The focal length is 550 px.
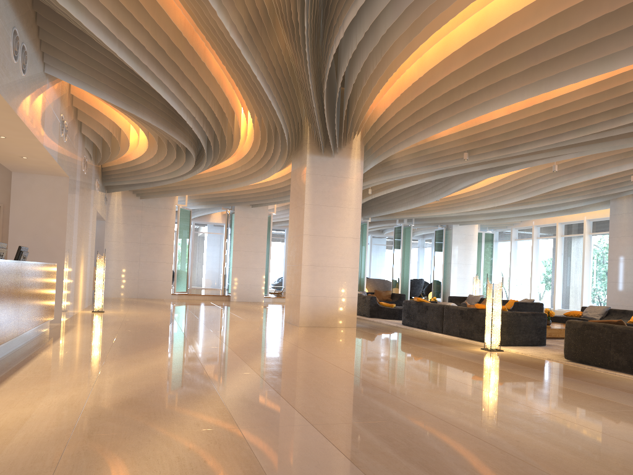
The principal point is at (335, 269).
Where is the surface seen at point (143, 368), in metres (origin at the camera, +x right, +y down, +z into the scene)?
(-1.96, 1.02, 5.60)

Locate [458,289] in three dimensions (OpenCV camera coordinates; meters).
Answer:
(5.23, 0.85, 23.33)

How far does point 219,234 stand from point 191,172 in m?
13.5

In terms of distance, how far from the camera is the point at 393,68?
25.3 ft

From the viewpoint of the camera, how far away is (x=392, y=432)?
368 centimetres

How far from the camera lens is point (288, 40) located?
22.7 ft

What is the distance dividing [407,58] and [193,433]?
5.62 m

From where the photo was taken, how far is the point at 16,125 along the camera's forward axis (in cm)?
632

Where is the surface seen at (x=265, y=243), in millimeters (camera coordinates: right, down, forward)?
(-2633, -946, 20623)

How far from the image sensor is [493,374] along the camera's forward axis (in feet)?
20.5

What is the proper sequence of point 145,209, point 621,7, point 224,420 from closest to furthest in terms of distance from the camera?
point 224,420 → point 621,7 → point 145,209

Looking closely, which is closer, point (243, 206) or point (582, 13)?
point (582, 13)

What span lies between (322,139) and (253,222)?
10670mm

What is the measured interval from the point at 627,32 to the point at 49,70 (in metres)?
6.95

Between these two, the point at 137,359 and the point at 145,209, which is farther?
the point at 145,209

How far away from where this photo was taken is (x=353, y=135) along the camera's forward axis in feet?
37.4

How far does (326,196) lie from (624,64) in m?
6.28

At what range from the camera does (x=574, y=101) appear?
332 inches

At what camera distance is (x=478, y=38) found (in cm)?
679

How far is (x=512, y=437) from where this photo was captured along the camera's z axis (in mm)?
3674

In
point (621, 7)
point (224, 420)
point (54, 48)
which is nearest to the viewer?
point (224, 420)

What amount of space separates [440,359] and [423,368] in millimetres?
980
